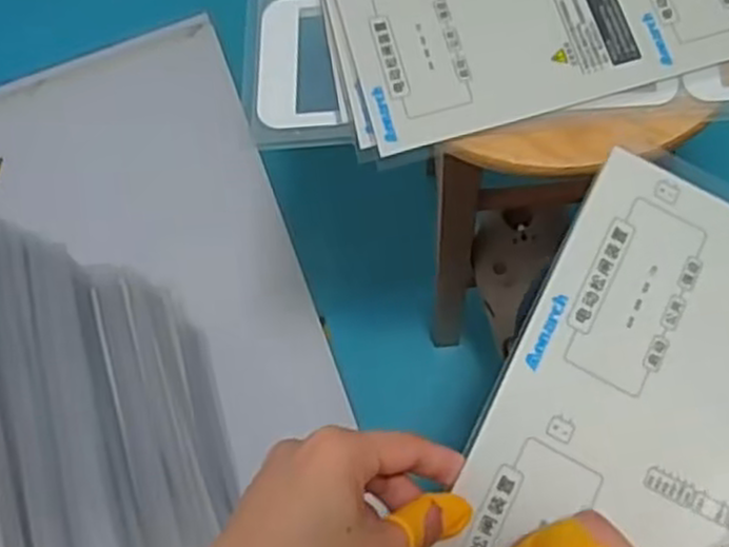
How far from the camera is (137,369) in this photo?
913 mm

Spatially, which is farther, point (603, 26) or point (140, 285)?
point (140, 285)

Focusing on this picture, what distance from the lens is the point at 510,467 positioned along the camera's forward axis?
0.38 m

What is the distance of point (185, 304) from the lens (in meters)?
1.17

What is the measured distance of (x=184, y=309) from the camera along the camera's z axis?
116.4 cm

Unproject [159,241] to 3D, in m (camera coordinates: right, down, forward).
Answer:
(-0.273, -0.048, 1.179)

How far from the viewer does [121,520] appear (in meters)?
0.76

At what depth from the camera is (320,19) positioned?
21.18 inches

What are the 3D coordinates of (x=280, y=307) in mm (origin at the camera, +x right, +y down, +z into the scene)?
(-109, 43, 1161)

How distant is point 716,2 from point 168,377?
70.5cm

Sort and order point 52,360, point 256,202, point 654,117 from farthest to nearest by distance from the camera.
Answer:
point 256,202, point 52,360, point 654,117

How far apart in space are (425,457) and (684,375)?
0.24 metres

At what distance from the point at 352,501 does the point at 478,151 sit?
0.24m

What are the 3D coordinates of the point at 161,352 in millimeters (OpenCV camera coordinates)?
(-216, 83, 962)

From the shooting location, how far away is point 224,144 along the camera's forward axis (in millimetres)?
1226

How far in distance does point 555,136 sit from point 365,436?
236mm

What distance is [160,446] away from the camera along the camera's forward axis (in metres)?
0.89

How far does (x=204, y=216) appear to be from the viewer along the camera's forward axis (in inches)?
47.01

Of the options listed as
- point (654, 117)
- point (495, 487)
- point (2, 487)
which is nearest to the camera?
point (495, 487)

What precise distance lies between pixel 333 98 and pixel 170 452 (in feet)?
1.67

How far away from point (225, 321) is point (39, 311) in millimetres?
422

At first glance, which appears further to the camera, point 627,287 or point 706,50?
point 706,50

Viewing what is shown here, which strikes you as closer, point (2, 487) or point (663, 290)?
point (663, 290)
